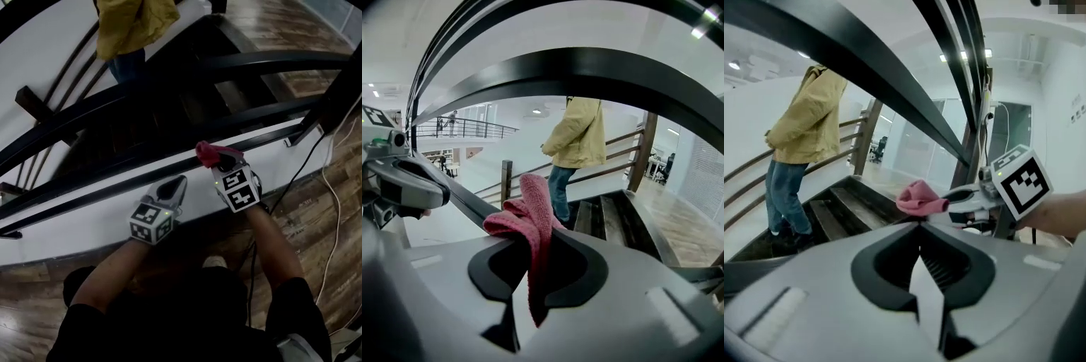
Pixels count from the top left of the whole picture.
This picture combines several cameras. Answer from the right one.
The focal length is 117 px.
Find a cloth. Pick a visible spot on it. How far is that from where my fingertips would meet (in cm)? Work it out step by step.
Where the fingertips would meet: at (927, 220), depth ≈ 11.0 cm
Cloth: at (919, 196), depth ≈ 18.7 cm
Forward = object depth - fingertip depth = 18.7 - 11.0 = 7.7 cm
Right of the fingertips ≈ -0.6 cm
Down from the fingertips ≈ -0.4 cm
Distance = sqrt(forward^2 + right^2 + down^2) = sqrt(7.7^2 + (-0.6)^2 + (-0.4)^2) = 7.7 cm
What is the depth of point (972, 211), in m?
0.143
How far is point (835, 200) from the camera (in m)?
0.969
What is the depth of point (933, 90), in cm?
301.5
